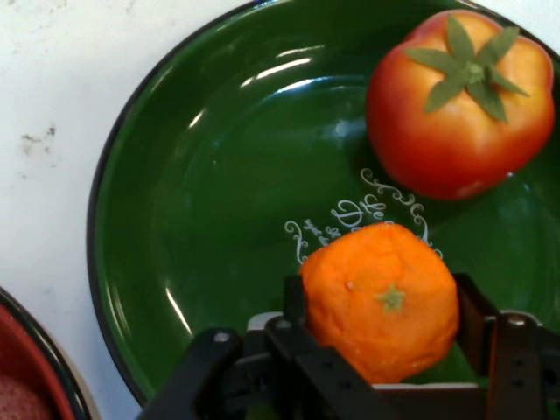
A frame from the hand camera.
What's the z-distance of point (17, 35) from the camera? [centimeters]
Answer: Close to 27.9 centimeters.
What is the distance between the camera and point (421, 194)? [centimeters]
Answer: 24.5 centimeters, roughly.
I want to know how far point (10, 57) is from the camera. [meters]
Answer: Maybe 0.275 meters.
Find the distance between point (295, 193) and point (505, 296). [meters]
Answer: 0.102 meters
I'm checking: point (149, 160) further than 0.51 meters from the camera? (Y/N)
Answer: N.
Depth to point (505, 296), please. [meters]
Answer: Somewhere near 0.230 meters.
